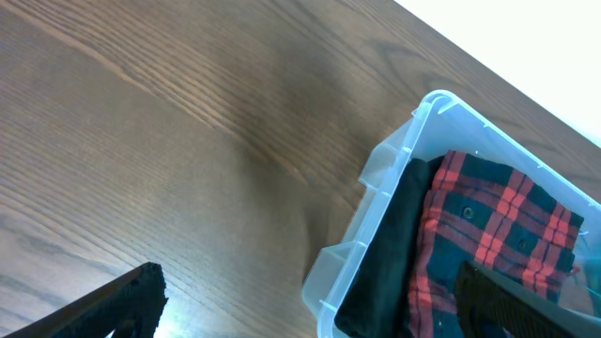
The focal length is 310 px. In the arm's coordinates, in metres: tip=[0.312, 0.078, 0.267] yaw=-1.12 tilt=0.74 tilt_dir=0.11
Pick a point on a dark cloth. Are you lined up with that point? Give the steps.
Dark cloth: pixel (368, 314)
Spot straight below the gripper: (229, 251)
Error right in the image ≈ 0.139 m
Error up in the image ≈ -0.061 m
Image right, in the arm's axes = (cos(yaw), sin(yaw)) = (cos(-1.12), sin(-1.12)) = (0.436, -0.900)
Image up, in the arm's axes = (-sin(yaw), cos(yaw)) = (0.900, 0.436)
Move = error right × image right + error up × image up = 0.139 × (0.436, -0.900) + (-0.061) × (0.900, 0.436) = (0.006, -0.152) m
Target = tip + move = (0.312, 0.078) + (0.006, -0.152) = (0.318, -0.074) m
Distance to move = √(0.006² + (-0.152)²) = 0.152 m
Lined up (within 0.02 m)? 0.152 ≥ 0.02, so no
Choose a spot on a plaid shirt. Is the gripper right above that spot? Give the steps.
Plaid shirt: pixel (495, 222)
Spot straight below the gripper: (229, 251)
Error right in the image ≈ 0.266 m
Error up in the image ≈ 0.032 m
Image right, in the arm's axes = (cos(yaw), sin(yaw)) = (cos(-1.12), sin(-1.12)) = (0.436, -0.900)
Image up, in the arm's axes = (-sin(yaw), cos(yaw)) = (0.900, 0.436)
Move = error right × image right + error up × image up = 0.266 × (0.436, -0.900) + 0.032 × (0.900, 0.436) = (0.145, -0.225) m
Target = tip + move = (0.312, 0.078) + (0.145, -0.225) = (0.457, -0.147) m
Distance to move = √(0.145² + (-0.225)²) = 0.268 m
Lined up (within 0.02 m)? 0.268 ≥ 0.02, so no
